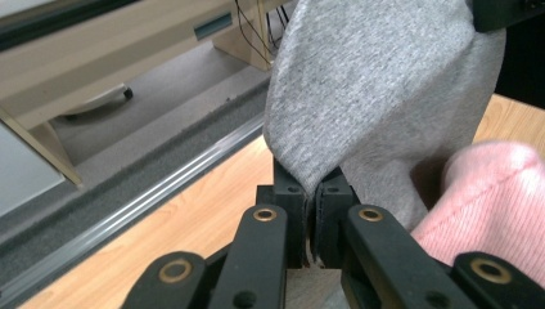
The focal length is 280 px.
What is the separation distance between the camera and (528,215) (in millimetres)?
115

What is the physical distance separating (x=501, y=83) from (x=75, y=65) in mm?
1653

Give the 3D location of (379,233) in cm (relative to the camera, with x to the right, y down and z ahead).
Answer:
(2.5, 1.9, 6.6)

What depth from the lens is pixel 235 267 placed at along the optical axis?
55mm

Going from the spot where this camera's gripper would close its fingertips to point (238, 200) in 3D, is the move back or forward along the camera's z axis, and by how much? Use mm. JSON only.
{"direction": "forward", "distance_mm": 273}

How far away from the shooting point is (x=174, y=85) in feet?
5.561

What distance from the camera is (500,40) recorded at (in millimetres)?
163

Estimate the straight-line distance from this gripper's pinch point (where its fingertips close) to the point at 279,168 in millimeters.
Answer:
14

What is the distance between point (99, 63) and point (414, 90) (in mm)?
1266

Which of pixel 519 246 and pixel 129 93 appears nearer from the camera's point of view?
pixel 519 246

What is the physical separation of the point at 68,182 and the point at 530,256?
1.515 meters

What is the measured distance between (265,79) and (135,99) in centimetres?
77.9

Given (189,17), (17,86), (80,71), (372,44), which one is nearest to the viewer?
(372,44)

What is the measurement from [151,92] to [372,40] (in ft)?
5.873

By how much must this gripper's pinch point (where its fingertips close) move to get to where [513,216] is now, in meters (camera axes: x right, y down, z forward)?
(0.093, 0.019, 0.005)

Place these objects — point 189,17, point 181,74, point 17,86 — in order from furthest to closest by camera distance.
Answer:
point 181,74
point 189,17
point 17,86

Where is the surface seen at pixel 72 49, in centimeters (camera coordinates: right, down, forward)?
(-72.7, -38.1, 100.4)

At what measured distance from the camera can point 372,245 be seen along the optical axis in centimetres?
6.2

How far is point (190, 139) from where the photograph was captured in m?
1.361

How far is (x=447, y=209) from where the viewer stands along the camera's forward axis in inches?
5.32

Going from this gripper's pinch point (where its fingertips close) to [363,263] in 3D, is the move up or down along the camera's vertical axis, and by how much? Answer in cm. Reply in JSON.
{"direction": "down", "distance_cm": 1.7}

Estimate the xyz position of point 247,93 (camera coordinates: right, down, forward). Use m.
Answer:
(-0.143, -0.341, 1.557)

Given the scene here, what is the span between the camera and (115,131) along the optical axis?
1.471 metres

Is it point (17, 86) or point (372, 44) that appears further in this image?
point (17, 86)

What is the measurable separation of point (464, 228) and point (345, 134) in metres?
0.073

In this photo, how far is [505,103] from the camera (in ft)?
1.470

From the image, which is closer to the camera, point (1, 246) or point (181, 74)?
point (1, 246)
